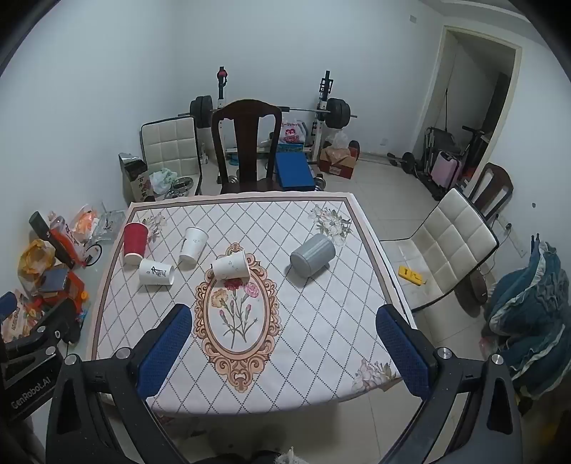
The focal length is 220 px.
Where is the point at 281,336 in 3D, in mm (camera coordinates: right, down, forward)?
(-6, 217, 478)

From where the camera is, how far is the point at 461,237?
0.80 metres

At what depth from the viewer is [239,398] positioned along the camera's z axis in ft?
1.23

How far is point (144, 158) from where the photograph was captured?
3.996 feet

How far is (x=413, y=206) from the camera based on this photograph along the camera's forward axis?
2064 mm

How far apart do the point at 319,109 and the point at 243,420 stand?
8.100 feet

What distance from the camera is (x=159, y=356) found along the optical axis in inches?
2.78

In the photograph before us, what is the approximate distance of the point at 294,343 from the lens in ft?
1.54

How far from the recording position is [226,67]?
5.107ft

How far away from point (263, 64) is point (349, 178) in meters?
1.49

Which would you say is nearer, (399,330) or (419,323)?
(399,330)

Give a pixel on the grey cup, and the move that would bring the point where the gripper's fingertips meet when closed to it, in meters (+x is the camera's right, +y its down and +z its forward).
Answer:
(312,255), offset (0.071, -0.004, 0.416)

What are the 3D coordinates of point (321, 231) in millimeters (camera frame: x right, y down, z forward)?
(122, -36, 704)

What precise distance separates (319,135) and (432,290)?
183.5cm

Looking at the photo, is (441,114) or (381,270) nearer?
(381,270)

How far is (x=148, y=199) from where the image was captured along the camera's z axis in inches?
43.60

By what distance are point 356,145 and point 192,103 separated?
1.81 m
